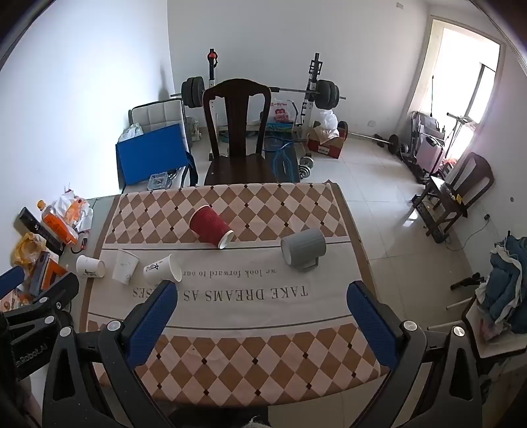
<question>Compute the real length of the red paper cup at (206, 222). (in mm) Format: JSON</question>
<answer>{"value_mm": 131}</answer>
<question>I need to know which of the checkered cloth at (282, 369) and the white paper cup at (127, 260) is farther from the camera. Format: JSON</question>
<answer>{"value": "white paper cup"}</answer>
